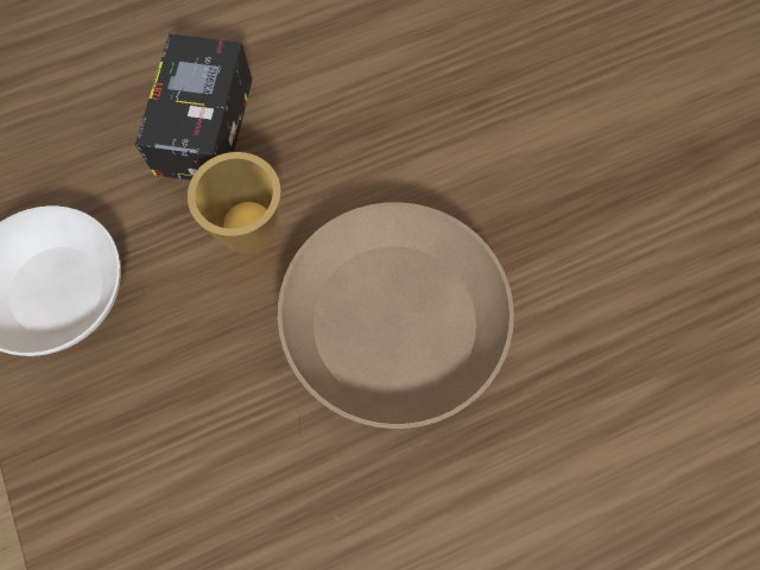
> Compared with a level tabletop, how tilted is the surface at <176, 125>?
0 deg
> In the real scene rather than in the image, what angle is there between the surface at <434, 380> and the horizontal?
0 deg
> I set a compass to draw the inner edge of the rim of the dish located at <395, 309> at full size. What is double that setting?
13.6 centimetres
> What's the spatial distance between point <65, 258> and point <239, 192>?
12.2 centimetres
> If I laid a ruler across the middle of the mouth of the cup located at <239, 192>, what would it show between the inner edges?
4.7 centimetres
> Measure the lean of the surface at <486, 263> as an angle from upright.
26 deg
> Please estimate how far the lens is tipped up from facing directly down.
19 deg
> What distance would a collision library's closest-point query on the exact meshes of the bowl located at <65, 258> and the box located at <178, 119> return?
5.1 centimetres
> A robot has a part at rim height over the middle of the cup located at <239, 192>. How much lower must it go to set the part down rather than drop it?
4.5 centimetres
